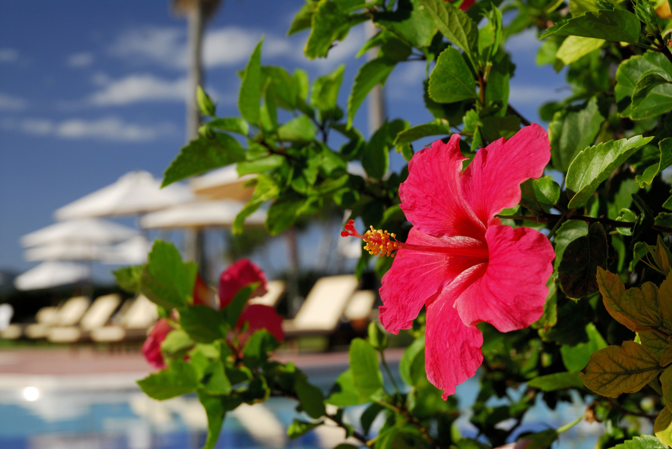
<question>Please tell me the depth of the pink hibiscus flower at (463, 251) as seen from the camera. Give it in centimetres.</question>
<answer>42.2</answer>
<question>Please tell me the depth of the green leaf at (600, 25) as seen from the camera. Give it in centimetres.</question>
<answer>42.2</answer>
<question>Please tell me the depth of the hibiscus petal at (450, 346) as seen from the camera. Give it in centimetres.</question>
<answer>41.8</answer>
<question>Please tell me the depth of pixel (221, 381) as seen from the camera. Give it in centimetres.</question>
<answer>46.2</answer>
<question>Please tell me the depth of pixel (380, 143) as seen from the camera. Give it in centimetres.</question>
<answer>46.7</answer>
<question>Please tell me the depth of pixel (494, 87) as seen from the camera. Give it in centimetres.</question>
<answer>44.5</answer>
